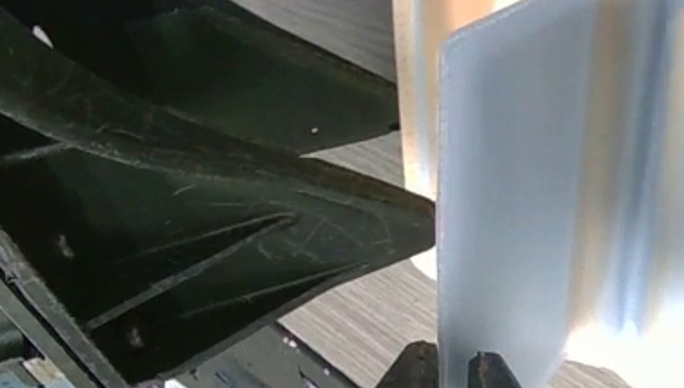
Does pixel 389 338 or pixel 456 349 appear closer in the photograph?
pixel 456 349

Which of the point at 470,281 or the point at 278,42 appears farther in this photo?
the point at 278,42

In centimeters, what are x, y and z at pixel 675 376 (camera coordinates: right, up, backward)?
(7.8, -4.2, -17.1)

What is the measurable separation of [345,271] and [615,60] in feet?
0.256

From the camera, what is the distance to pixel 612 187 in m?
0.164

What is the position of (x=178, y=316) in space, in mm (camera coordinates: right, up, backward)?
(-37, -29, -186)

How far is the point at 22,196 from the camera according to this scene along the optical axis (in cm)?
15.3

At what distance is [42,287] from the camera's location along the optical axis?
0.515 ft

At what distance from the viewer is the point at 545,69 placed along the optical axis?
0.138 m

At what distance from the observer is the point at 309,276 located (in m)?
0.187

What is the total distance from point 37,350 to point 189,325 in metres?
0.031

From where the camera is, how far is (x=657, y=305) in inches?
6.63

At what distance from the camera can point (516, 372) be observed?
16.0 centimetres

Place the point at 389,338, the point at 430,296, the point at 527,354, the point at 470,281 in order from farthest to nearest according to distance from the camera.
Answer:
the point at 389,338 > the point at 430,296 > the point at 527,354 > the point at 470,281

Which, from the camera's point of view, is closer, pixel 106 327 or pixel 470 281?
pixel 470 281

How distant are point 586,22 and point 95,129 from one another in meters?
0.090

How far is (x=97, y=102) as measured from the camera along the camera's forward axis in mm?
148

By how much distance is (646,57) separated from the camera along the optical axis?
15.2 centimetres

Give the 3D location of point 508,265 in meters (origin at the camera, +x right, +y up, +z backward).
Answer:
(0.032, -0.013, -0.145)

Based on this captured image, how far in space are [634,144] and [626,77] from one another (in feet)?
0.047

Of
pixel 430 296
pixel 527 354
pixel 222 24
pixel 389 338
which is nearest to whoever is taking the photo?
pixel 527 354

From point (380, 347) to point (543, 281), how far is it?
13.4 centimetres

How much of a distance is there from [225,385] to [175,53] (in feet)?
0.819
